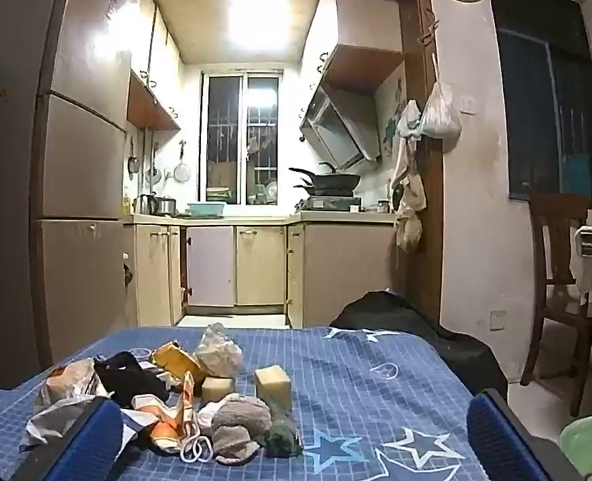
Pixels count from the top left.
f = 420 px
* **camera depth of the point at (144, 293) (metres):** 2.1
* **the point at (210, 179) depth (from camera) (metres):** 4.0
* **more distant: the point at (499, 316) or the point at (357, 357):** point at (499, 316)
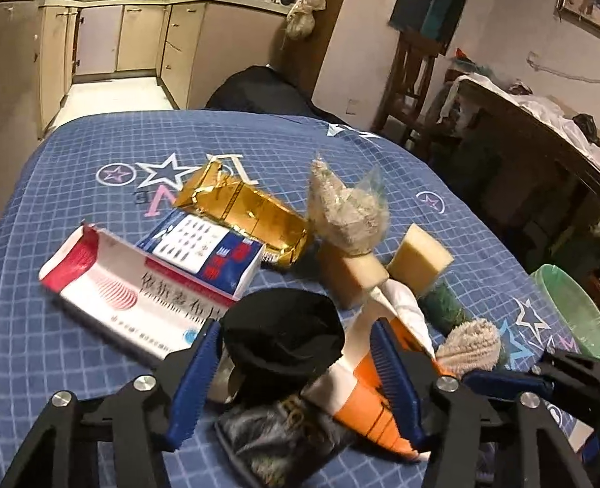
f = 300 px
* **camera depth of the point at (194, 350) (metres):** 0.1
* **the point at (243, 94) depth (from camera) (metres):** 1.2
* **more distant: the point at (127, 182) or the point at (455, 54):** point at (455, 54)
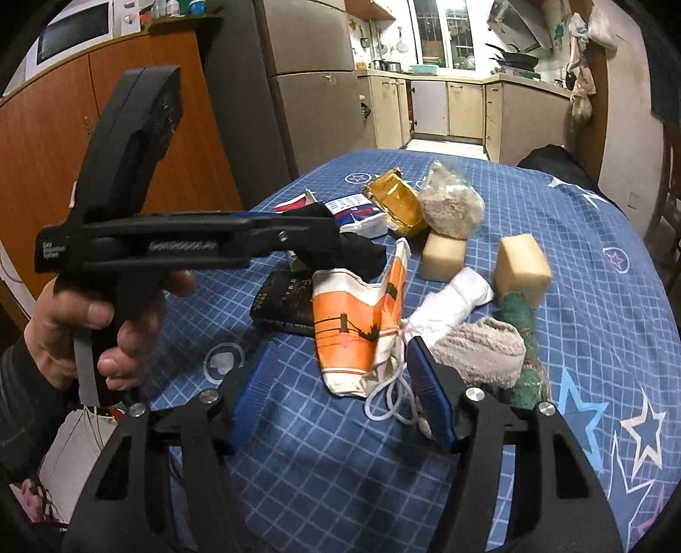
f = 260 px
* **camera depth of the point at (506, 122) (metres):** 1.1
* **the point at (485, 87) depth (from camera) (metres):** 1.7
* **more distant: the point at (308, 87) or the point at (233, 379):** point at (308, 87)
